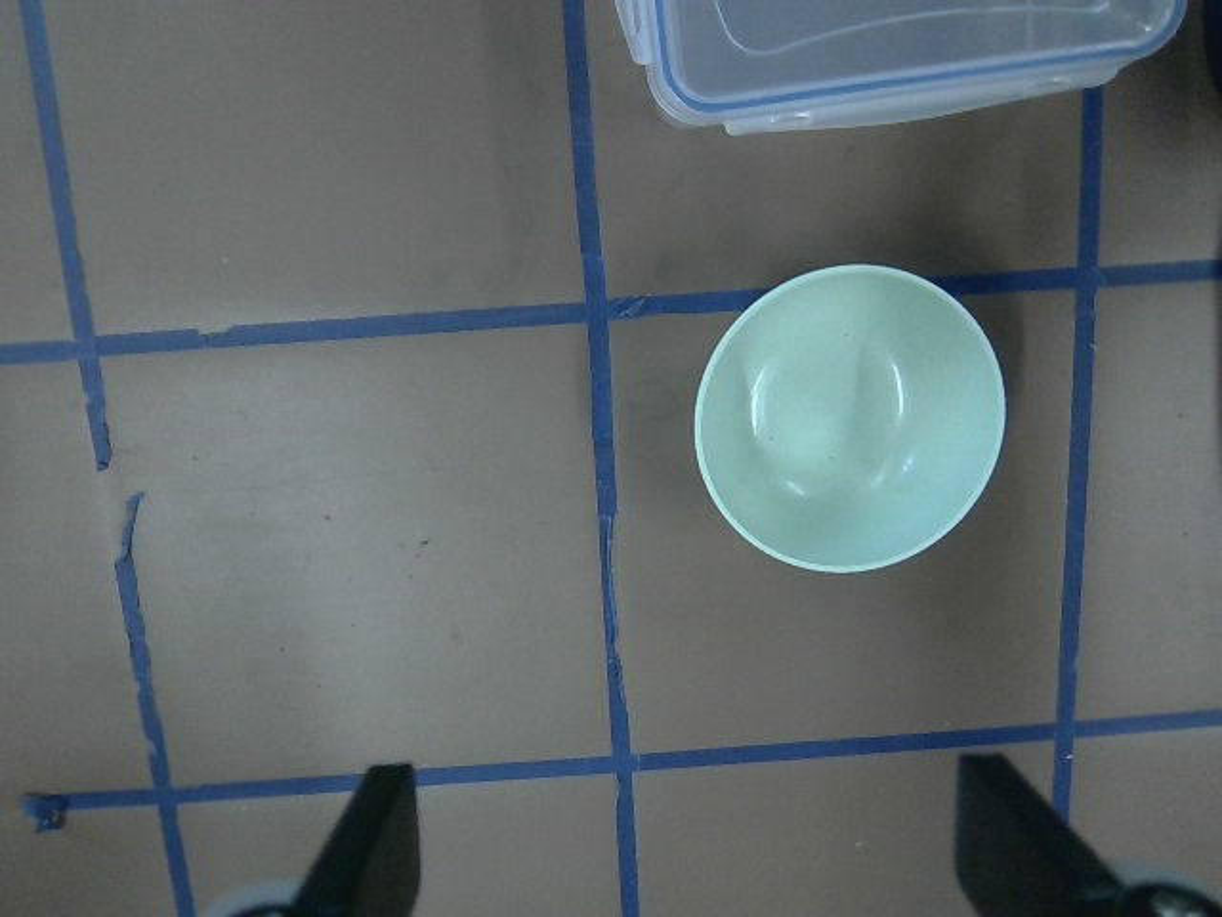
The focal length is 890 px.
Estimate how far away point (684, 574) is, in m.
0.459
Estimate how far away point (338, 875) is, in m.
0.112
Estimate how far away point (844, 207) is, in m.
0.424
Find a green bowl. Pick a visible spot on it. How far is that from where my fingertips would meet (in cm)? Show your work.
Where the fingertips would meet: at (680, 778), depth ≈ 16.0 cm
Green bowl: at (850, 402), depth ≈ 43.9 cm
Ahead = object depth − fingertip depth = 43.9 − 16.0 = 27.9 cm
Right of the fingertips ≈ 10.5 cm
Down from the fingertips ≈ -8.6 cm
Straight-line distance = √(ahead² + right² + down²) = √(27.9² + 10.5² + (-8.6)²) = 31.0 cm
